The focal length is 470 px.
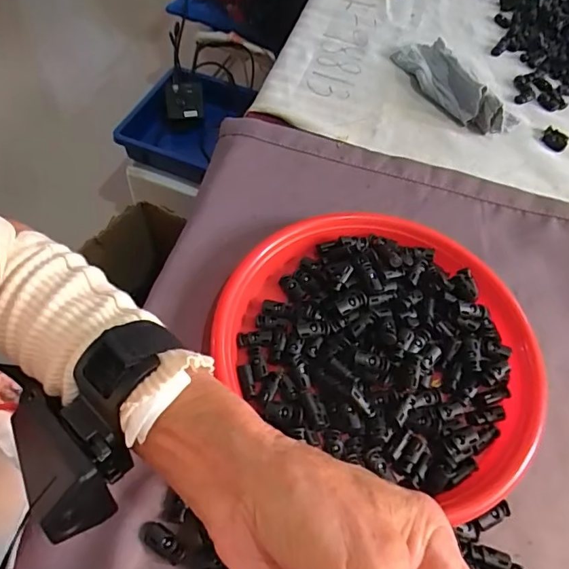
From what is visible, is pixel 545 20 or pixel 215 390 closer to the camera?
pixel 215 390

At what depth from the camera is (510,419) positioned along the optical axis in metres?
0.377

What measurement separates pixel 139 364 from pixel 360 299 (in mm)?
222

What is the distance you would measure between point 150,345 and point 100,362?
23 millimetres

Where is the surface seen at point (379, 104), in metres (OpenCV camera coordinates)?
(0.116, -0.222, 0.573)

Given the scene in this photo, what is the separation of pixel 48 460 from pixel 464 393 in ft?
0.976

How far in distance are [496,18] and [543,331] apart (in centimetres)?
51.5

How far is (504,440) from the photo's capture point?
369 mm

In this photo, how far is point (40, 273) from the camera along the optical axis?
0.262 meters

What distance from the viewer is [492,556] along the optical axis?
331 mm

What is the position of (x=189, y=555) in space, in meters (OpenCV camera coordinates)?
(-0.062, 0.176, 0.318)

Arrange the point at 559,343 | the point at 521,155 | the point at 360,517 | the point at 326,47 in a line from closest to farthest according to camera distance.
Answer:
the point at 360,517
the point at 559,343
the point at 521,155
the point at 326,47

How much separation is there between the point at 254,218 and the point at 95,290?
228 mm

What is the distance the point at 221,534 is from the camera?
19.4cm

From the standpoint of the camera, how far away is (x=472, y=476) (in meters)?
0.351

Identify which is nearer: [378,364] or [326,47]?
[378,364]

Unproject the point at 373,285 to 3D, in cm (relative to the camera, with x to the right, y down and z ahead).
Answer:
(7.5, 0.0, 40.4)

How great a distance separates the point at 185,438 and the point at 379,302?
9.31 inches

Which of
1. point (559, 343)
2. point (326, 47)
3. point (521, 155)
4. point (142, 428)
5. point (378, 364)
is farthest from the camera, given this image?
point (326, 47)

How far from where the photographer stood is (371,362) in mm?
373

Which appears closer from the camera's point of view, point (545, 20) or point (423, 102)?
point (423, 102)

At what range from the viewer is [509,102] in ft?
1.954

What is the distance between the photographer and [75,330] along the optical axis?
0.802 ft
